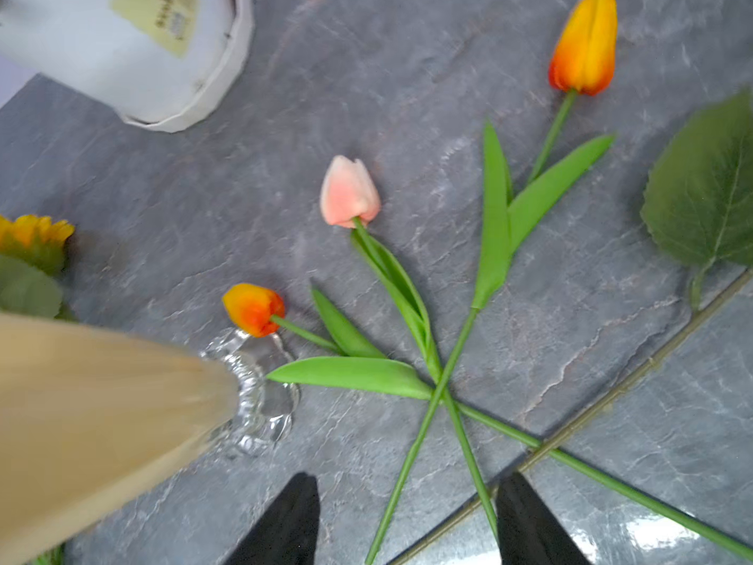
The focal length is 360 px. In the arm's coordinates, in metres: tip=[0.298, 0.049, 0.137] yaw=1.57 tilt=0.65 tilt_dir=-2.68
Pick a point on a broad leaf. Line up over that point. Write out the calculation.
Broad leaf: pixel (735, 187)
Where the gripper would land: (473, 408)
Error right in the image ≈ 0.129 m
Error up in the image ≈ 0.106 m
Image right, in the arm's axes = (cos(yaw), sin(yaw)) = (cos(1.57), sin(1.57)) = (0.001, 1.000)
Image up, in the arm's axes = (-sin(yaw), cos(yaw)) = (-1.000, 0.001)
Move = error right × image right + error up × image up = 0.129 × (0.001, 1.000) + 0.106 × (-1.000, 0.001) = (-0.106, 0.129) m
Target = tip + move = (0.298, 0.049) + (-0.106, 0.129) = (0.192, 0.178) m
Length of the move = √((-0.106)² + 0.129²) = 0.167 m
Lined up before moving (within 0.02 m)? 0.167 ≥ 0.02, so no
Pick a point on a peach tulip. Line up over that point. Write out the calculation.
Peach tulip: pixel (350, 199)
Where the gripper would land: (473, 408)
Error right in the image ≈ -0.071 m
Error up in the image ≈ 0.119 m
Image right, in the arm's axes = (cos(yaw), sin(yaw)) = (cos(1.57), sin(1.57)) = (0.001, 1.000)
Image up, in the arm's axes = (-sin(yaw), cos(yaw)) = (-1.000, 0.001)
Move = error right × image right + error up × image up = -0.071 × (0.001, 1.000) + 0.119 × (-1.000, 0.001) = (-0.119, -0.071) m
Target = tip + move = (0.298, 0.049) + (-0.119, -0.071) = (0.179, -0.022) m
Length of the move = √((-0.119)² + (-0.071)²) = 0.139 m
Lined up before moving (within 0.02 m)? 0.139 ≥ 0.02, so no
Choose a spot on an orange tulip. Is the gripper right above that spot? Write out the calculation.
Orange tulip: pixel (586, 46)
Where the gripper would land: (473, 408)
Error right in the image ≈ 0.065 m
Error up in the image ≈ 0.178 m
Image right, in the arm's axes = (cos(yaw), sin(yaw)) = (cos(1.57), sin(1.57)) = (0.001, 1.000)
Image up, in the arm's axes = (-sin(yaw), cos(yaw)) = (-1.000, 0.001)
Move = error right × image right + error up × image up = 0.065 × (0.001, 1.000) + 0.178 × (-1.000, 0.001) = (-0.178, 0.065) m
Target = tip + move = (0.298, 0.049) + (-0.178, 0.065) = (0.120, 0.114) m
Length of the move = √((-0.178)² + 0.065²) = 0.189 m
Lined up (within 0.02 m)? 0.189 ≥ 0.02, so no
